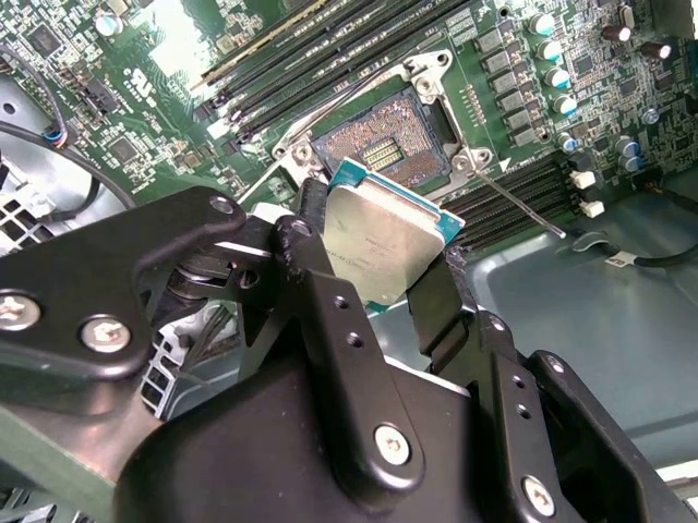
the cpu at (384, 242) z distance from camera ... 5.8 inches
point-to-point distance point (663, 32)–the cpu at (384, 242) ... 6.6 inches
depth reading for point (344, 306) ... 3.5 inches
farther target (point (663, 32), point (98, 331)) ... Point (663, 32)
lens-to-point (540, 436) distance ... 3.2 inches
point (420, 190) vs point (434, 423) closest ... Point (434, 423)
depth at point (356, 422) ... 2.5 inches
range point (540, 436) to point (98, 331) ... 3.1 inches
